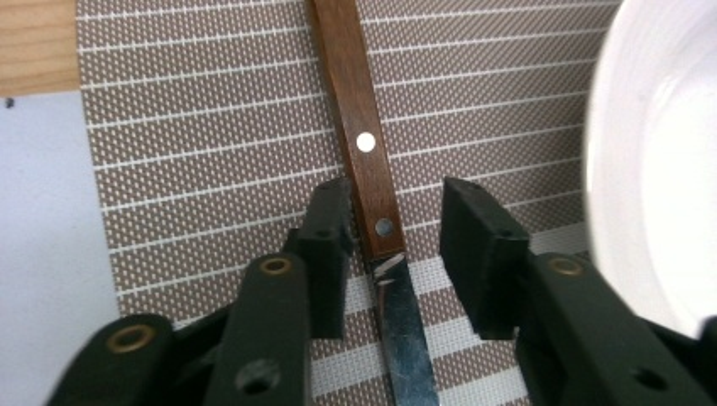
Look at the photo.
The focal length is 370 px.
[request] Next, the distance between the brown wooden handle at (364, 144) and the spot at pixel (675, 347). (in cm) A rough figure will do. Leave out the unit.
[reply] 9
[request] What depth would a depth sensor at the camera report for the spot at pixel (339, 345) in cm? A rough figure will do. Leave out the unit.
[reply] 12
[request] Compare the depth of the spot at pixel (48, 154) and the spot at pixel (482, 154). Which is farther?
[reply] spot at pixel (482, 154)
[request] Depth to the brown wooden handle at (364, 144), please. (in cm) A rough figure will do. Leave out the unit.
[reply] 12
